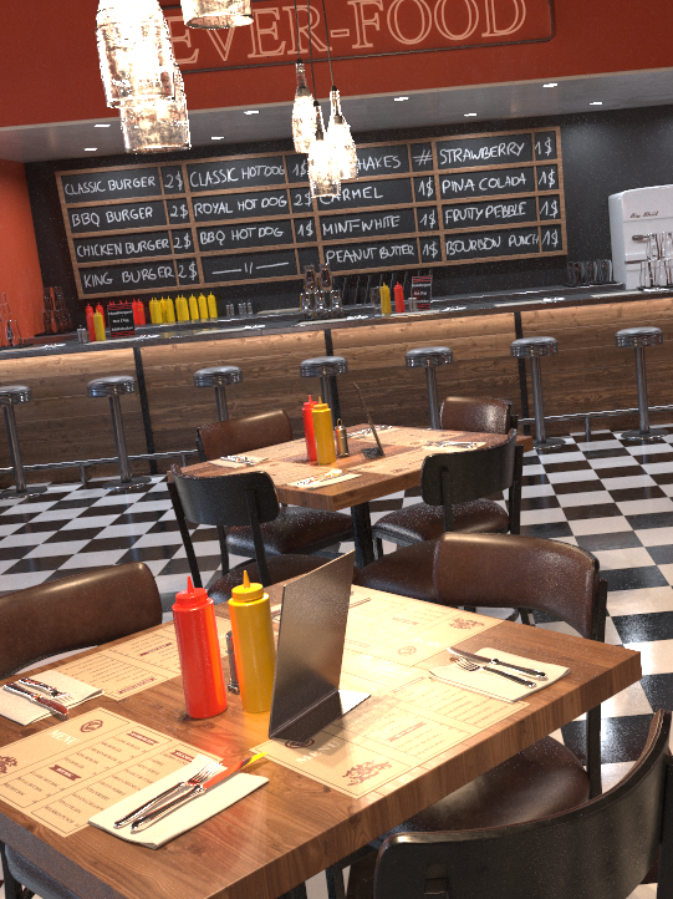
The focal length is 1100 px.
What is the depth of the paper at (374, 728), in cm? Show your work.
Opposite edges: (258, 749), (522, 704)
Physical size ≈ 42.3 cm
Apparent size = √((522 − 258)² + (749 − 704)²) = 268 px
Depth = focal length × physical size / apparent size = 1100 × 42.3 / 268 = 173.6 cm
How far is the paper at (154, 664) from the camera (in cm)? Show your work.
Opposite edges: (77, 679), (228, 620)
Physical size ≈ 31.8 cm
Apparent size = √((228 − 77)² + (679 − 620)²) = 162 px
Depth = focal length × physical size / apparent size = 1100 × 31.8 / 162 = 215.9 cm
